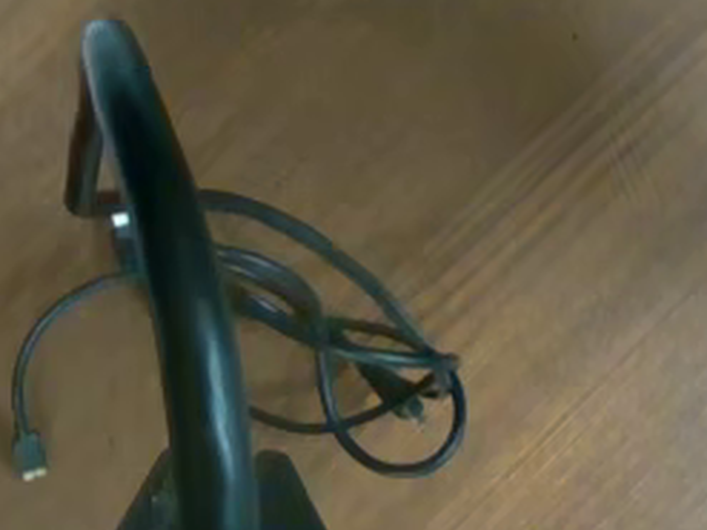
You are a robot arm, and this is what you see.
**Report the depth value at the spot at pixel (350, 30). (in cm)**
~50 cm

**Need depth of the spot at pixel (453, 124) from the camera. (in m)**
~0.50 m

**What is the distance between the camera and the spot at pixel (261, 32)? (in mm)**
~508 mm

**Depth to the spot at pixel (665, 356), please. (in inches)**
~19 in

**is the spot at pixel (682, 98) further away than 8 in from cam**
Yes

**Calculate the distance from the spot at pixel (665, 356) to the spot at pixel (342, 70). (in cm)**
~22 cm

